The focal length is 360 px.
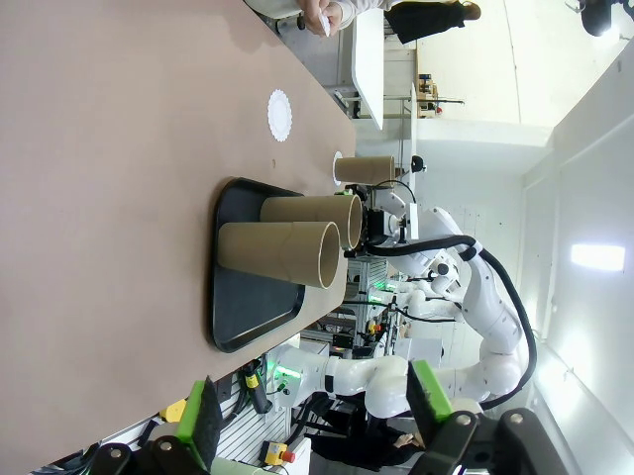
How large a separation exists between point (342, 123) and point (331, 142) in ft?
0.419

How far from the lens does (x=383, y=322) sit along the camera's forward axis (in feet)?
9.494

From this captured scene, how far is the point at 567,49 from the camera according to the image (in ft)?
10.092

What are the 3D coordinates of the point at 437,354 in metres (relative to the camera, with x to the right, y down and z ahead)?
(0.845, 0.789, 2.372)

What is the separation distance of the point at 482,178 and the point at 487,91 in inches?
43.29

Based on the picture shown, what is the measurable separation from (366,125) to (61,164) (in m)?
3.825

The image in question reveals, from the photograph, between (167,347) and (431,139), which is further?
(431,139)

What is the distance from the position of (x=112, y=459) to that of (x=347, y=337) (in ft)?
8.325

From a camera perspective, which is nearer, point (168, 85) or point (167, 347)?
point (168, 85)

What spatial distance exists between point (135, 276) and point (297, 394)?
31.57 inches

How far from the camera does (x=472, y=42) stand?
138.26 inches

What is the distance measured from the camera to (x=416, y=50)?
3.650 m

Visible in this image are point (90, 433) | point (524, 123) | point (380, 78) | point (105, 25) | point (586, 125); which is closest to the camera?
point (105, 25)

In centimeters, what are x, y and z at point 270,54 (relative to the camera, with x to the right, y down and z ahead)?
(-8.3, -33.3, 57.1)

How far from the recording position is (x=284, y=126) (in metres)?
0.656

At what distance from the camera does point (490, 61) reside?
345.7 cm

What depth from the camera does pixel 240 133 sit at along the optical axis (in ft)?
1.699

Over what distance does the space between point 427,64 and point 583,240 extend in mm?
2586

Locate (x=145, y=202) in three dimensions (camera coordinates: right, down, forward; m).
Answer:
(-0.187, -0.044, 0.356)

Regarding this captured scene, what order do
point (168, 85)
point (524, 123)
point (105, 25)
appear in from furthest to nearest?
point (524, 123) > point (168, 85) > point (105, 25)

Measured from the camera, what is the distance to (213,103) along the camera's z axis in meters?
0.446

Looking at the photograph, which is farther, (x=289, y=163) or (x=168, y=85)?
(x=289, y=163)

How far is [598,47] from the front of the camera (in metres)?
2.876
